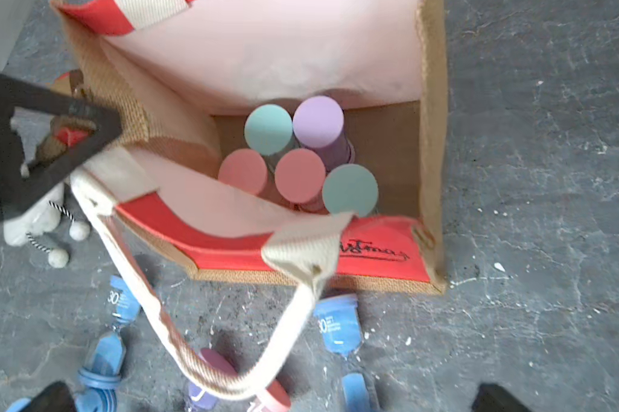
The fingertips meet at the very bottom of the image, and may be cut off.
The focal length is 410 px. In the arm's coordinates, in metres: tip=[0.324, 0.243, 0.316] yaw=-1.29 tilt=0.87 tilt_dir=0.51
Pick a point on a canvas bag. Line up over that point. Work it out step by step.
Canvas bag: pixel (298, 9)
Where the gripper would land: (372, 359)
Error right in the image ≈ -0.021 m
Error up in the image ≈ 0.210 m
Image right, in the arm's axes = (cos(yaw), sin(yaw)) = (cos(-1.29), sin(-1.29)) = (0.277, -0.961)
Image up, in the arm's axes = (-sin(yaw), cos(yaw)) = (0.961, 0.277)
Move = error right * image right + error up * image up = -0.021 * (0.277, -0.961) + 0.210 * (0.961, 0.277) = (0.196, 0.078) m
Goal = tip + move = (0.324, 0.243) + (0.196, 0.078) = (0.520, 0.321) m
Length of the move = sqrt(0.196^2 + 0.078^2) = 0.211 m
Lined up already (within 0.02 m)? 0.211 >= 0.02, so no
